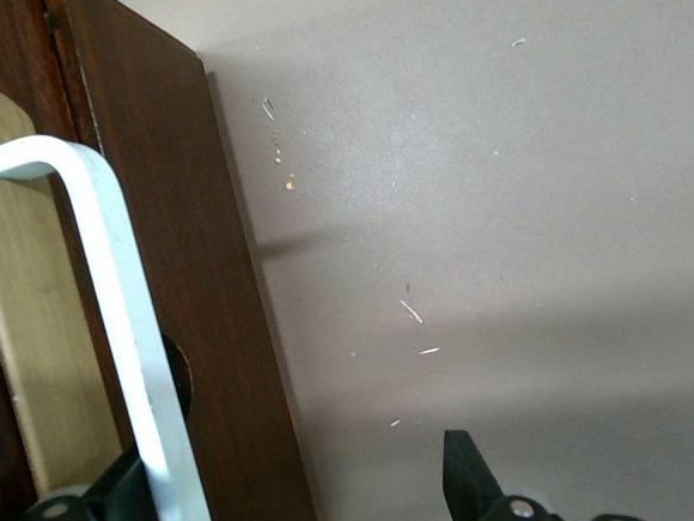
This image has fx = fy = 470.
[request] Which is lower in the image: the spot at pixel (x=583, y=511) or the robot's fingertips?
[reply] The spot at pixel (x=583, y=511).
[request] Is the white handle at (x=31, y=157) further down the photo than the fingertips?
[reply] No.
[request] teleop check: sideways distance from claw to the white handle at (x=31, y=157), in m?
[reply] 0.073 metres to the left.
